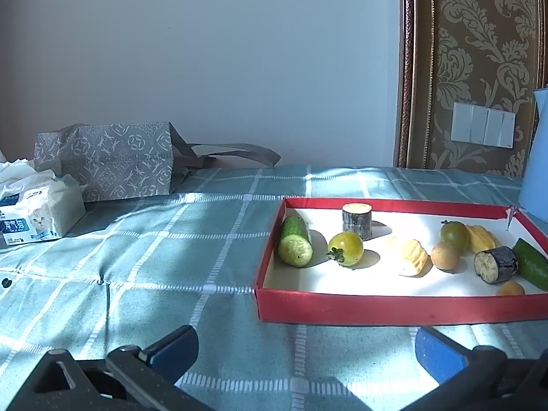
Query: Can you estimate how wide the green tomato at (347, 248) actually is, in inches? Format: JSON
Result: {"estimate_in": 1.4}
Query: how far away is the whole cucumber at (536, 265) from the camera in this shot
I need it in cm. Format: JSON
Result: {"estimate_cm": 28.2}
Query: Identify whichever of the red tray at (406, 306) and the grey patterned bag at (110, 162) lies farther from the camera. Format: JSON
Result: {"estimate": "grey patterned bag"}
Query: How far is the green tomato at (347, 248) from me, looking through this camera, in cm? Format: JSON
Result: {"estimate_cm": 31.0}
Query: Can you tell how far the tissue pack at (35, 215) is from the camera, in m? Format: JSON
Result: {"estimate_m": 0.348}
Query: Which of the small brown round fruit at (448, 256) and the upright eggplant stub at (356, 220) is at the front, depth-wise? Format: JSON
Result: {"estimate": "small brown round fruit"}
